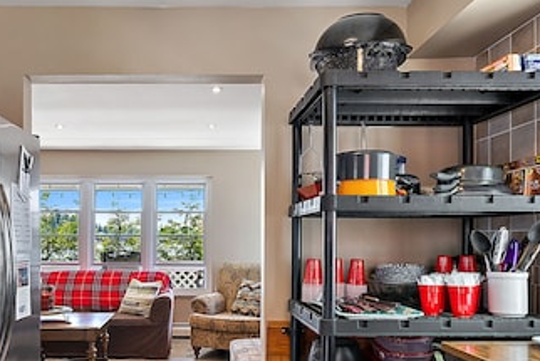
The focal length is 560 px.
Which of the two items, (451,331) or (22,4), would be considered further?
(22,4)

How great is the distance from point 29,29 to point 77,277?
4527 millimetres

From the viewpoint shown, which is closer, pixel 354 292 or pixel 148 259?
pixel 354 292

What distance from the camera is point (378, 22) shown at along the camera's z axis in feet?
7.60

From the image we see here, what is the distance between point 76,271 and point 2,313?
537 centimetres

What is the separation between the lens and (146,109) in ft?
18.1

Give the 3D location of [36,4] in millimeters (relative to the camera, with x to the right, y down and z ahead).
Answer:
(-1180, -888, 2774)

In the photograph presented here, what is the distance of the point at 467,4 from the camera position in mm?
2416

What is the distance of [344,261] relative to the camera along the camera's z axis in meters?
2.85

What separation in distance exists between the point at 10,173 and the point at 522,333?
2042 millimetres

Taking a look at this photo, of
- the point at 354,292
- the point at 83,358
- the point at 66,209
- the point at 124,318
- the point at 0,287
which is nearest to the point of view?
the point at 0,287

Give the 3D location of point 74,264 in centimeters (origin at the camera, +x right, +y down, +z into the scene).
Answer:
(-267, 114, 731)

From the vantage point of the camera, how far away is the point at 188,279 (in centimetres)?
749

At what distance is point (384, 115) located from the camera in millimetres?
2830

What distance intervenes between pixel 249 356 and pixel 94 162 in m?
4.31

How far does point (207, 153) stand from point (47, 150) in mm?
2156

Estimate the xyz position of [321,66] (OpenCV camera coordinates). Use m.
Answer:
(0.19, -0.45, 2.39)

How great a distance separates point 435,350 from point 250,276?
473 centimetres

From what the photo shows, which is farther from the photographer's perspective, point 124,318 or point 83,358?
point 124,318

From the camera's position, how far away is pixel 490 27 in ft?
8.73

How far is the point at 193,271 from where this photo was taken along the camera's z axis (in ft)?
24.7

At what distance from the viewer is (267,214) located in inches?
113

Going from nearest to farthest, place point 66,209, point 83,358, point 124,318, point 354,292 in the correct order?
point 354,292 → point 83,358 → point 124,318 → point 66,209
